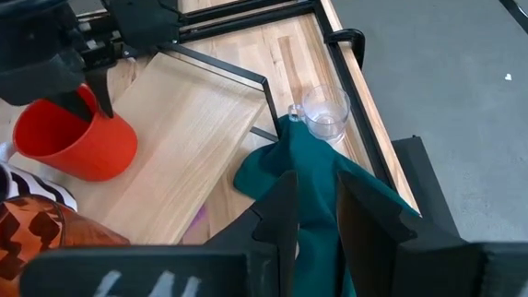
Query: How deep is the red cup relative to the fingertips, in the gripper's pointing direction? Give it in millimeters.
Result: 180 millimetres
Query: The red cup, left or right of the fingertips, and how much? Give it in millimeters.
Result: left by 218 millimetres
